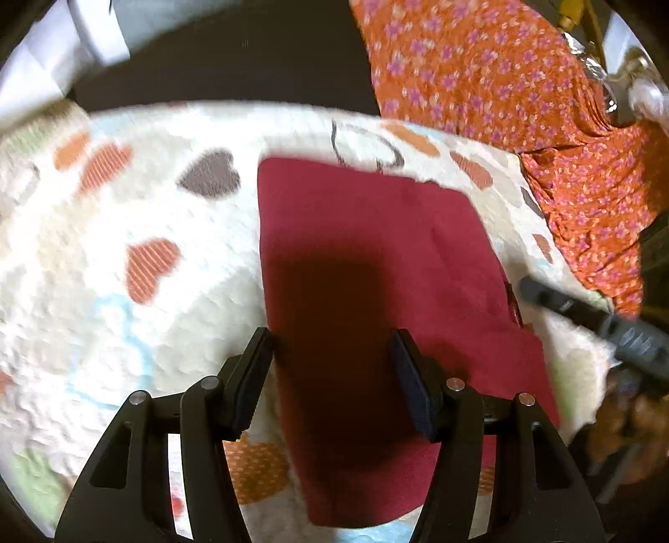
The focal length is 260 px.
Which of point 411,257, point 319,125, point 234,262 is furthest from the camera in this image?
point 319,125

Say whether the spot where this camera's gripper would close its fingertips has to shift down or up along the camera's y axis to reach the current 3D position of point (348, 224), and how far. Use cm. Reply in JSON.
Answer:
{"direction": "up", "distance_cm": 6.7}

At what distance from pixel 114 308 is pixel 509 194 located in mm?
570

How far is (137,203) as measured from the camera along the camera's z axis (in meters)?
0.20

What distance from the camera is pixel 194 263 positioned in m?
0.19

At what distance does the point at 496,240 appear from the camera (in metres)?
0.30

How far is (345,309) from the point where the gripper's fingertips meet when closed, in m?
0.02

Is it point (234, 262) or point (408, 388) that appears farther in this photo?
point (234, 262)

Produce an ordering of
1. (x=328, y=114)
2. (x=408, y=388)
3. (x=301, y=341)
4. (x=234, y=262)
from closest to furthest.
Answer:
(x=408, y=388)
(x=301, y=341)
(x=234, y=262)
(x=328, y=114)

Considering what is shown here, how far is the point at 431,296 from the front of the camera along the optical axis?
0.480 ft

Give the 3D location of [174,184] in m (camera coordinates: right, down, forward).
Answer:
(-0.163, -0.094, 0.223)

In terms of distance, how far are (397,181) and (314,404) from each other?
0.583 feet

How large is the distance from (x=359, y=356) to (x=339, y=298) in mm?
33

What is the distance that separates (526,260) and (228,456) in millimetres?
418

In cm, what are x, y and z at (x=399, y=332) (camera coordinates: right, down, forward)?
(3.1, 2.6, 11.2)

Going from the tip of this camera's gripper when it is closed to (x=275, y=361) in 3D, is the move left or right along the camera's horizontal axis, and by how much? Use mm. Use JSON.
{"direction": "left", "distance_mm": 27}

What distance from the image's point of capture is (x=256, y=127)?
0.952 feet

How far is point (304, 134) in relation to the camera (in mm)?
300

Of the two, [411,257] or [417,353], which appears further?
[411,257]

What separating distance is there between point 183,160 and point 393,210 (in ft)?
0.78

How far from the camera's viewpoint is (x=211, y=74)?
298 millimetres

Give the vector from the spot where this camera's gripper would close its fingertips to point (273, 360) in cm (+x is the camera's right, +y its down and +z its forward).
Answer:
(-2.9, 0.9, -0.8)

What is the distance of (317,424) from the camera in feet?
0.35

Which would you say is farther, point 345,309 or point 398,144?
point 398,144

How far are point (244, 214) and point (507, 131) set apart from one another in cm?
61.3

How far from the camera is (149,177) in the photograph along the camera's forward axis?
218 mm

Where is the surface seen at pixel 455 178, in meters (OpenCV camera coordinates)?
(0.186, -0.142, 0.335)
